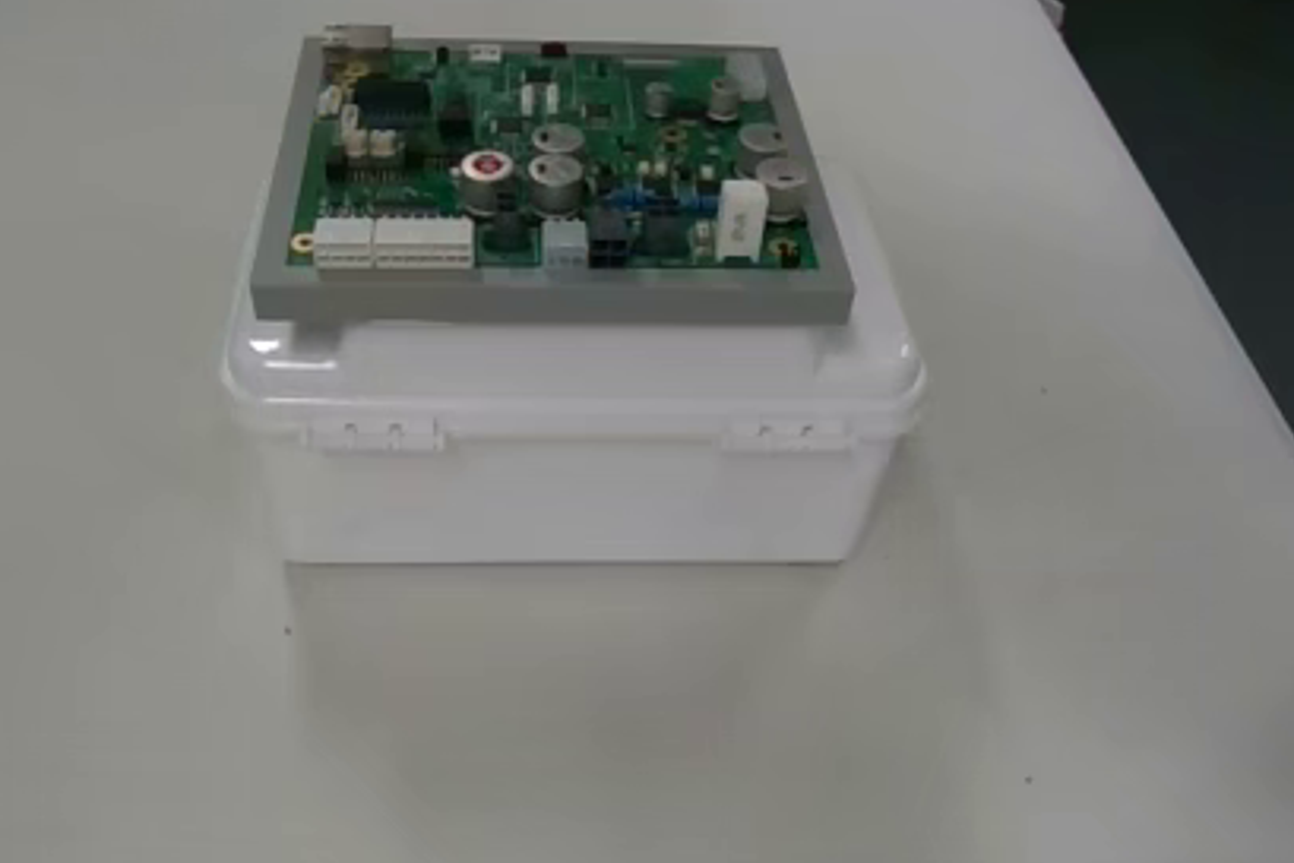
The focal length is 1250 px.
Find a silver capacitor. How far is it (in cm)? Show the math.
Position in the image: (548, 181)
Edge pixels: (555, 156), (555, 216)
Apparent size = 216 - 156 = 60 px
Real size ≈ 2.1 cm
Distance from the camera = focal length * real size / apparent size = 1250 * 2.1 / 60 = 43.8 cm
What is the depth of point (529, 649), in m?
0.492
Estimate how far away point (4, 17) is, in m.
0.796
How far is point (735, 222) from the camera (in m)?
0.408
